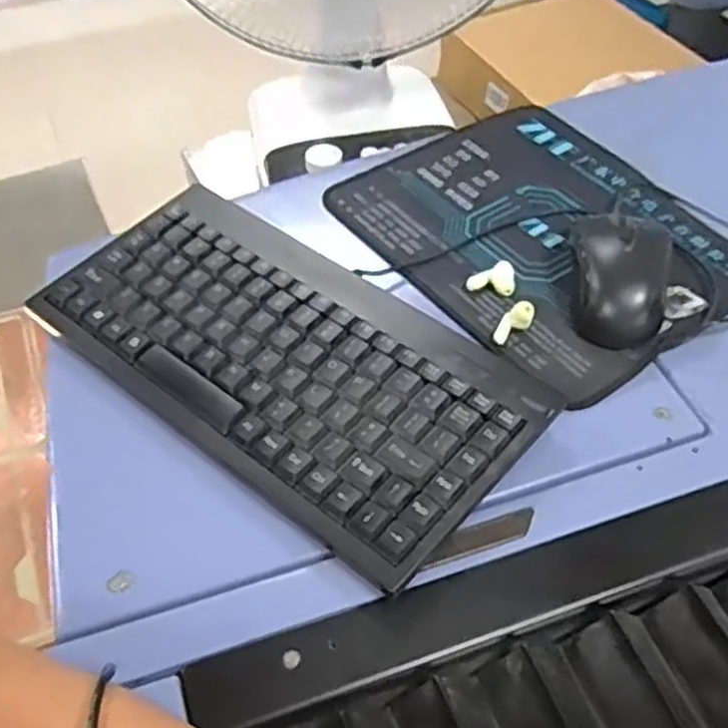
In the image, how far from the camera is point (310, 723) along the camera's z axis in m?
0.337

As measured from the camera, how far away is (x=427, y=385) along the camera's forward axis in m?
0.420

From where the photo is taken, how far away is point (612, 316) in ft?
1.542

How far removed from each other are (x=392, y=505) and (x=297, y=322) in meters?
0.133

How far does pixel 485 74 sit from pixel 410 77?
0.126 meters

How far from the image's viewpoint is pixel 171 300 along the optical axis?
473 mm

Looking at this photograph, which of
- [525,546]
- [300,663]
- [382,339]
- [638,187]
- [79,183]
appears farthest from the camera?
[79,183]

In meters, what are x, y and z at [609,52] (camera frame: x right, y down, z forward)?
(0.347, -0.431, 1.144)

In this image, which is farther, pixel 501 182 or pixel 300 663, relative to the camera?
pixel 501 182

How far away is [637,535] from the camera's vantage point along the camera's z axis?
0.390 m

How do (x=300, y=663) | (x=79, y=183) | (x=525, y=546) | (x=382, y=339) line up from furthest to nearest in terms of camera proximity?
1. (x=79, y=183)
2. (x=382, y=339)
3. (x=525, y=546)
4. (x=300, y=663)

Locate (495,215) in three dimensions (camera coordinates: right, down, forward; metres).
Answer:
(0.092, -0.100, 0.552)

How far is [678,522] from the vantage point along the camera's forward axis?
394mm

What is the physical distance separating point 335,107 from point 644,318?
0.695m

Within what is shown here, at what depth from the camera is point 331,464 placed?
39.1 cm

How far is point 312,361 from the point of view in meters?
0.436

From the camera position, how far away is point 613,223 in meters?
0.503

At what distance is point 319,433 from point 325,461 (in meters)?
0.018

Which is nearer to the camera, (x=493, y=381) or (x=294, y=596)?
(x=294, y=596)

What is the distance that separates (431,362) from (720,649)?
203 millimetres

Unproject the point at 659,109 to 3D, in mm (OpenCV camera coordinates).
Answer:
(243, -205, 661)

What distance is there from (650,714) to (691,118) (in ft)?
1.627

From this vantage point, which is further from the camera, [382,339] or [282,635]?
[382,339]
